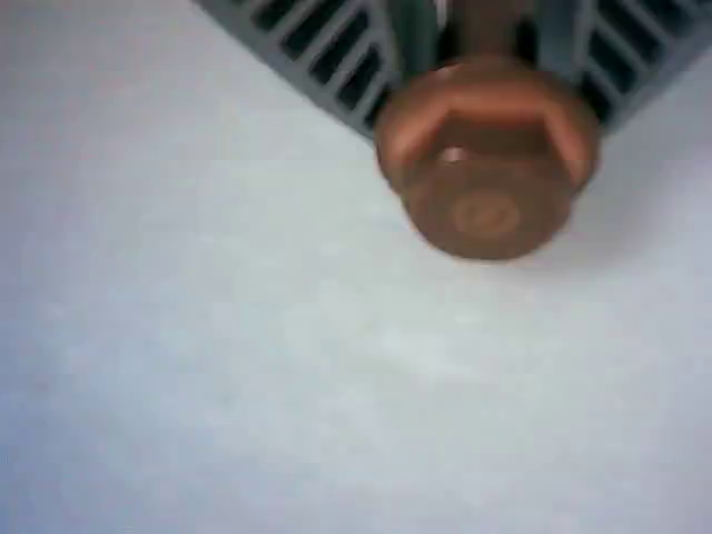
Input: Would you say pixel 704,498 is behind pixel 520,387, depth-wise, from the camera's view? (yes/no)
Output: yes
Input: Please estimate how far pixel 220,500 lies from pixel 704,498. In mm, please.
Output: 191 millimetres
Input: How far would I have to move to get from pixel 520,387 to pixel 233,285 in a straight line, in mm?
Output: 103 millimetres
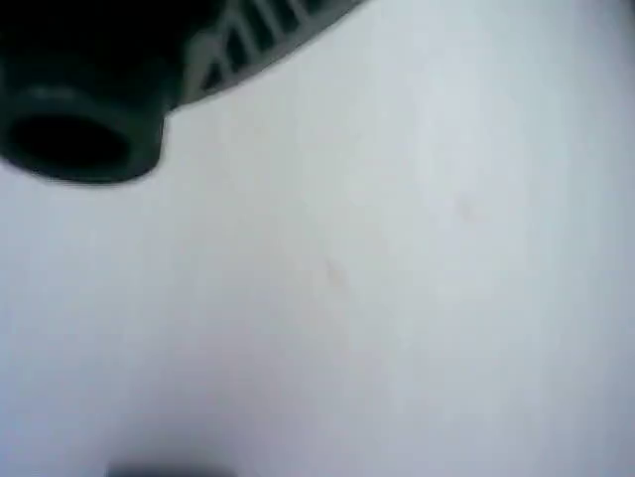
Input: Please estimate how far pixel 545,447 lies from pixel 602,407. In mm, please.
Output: 40 millimetres
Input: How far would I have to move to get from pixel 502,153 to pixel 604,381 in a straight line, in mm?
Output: 145 millimetres
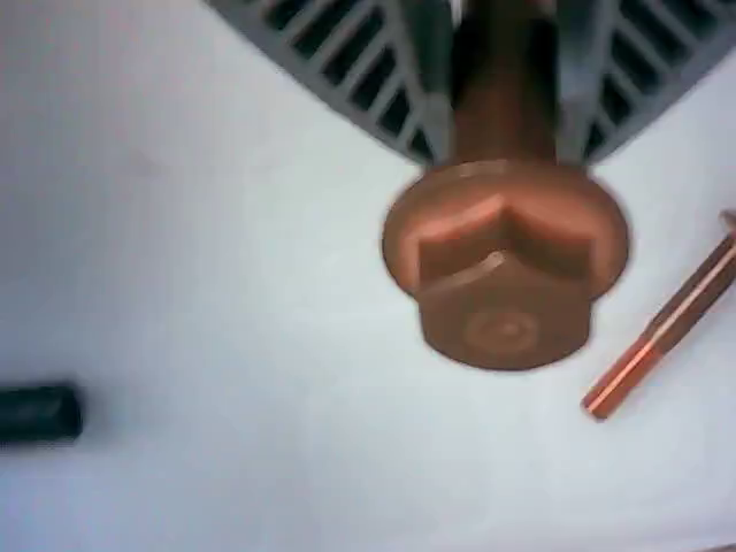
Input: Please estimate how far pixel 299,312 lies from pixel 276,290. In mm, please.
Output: 20 millimetres
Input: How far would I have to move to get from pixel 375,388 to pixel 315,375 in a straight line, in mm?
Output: 36 millimetres
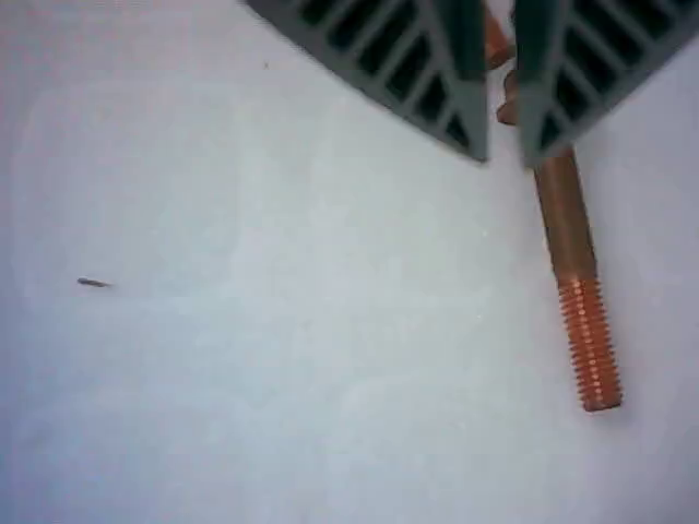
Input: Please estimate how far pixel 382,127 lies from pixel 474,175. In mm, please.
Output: 50 millimetres
